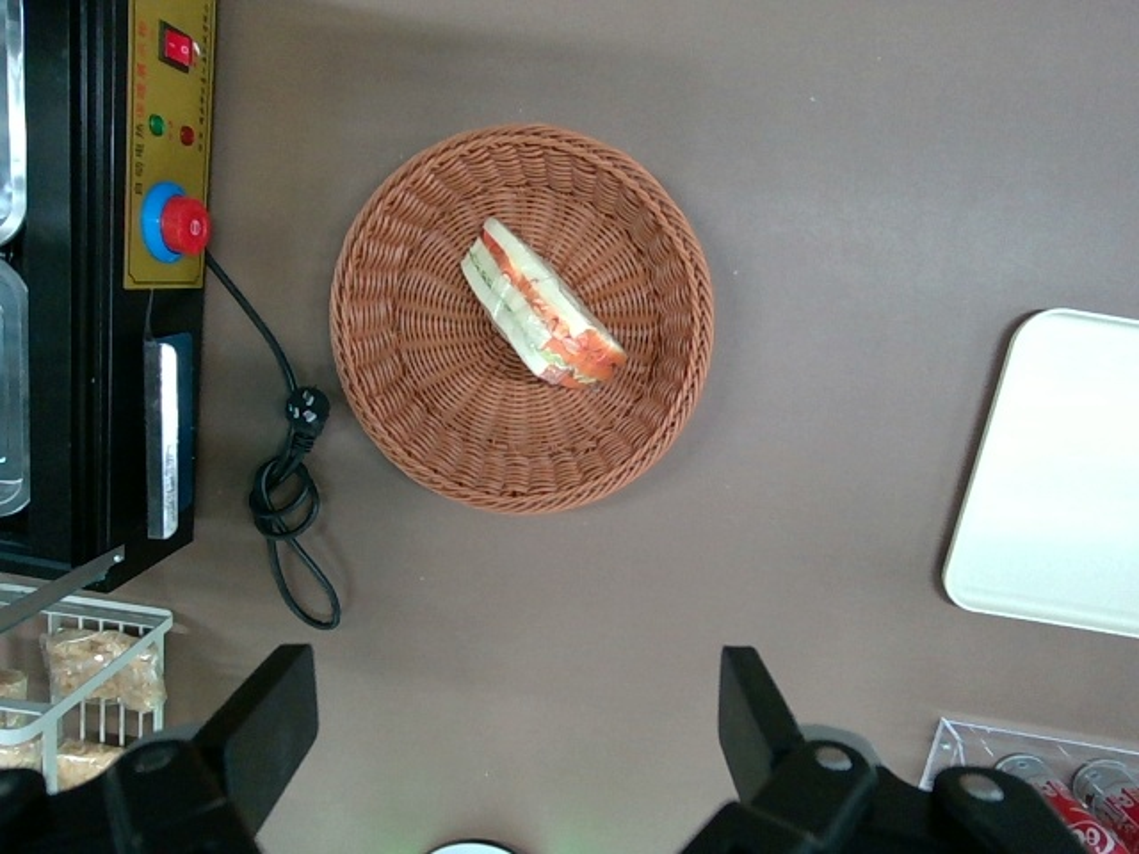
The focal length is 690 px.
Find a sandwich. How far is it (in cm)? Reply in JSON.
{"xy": [540, 324], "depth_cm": 46.1}
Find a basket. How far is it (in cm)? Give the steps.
Location: (410, 429)
Endpoints: (521, 127), (521, 511)
Size in pixels = 511 − 127 = 384 px
Physical size ≈ 28.9 cm
Depth = focal length × physical size ÷ size in pixels = 690 × 28.9 ÷ 384 = 51.9 cm
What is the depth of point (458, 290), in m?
0.562
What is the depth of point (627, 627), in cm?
63.2
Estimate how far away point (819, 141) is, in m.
0.537
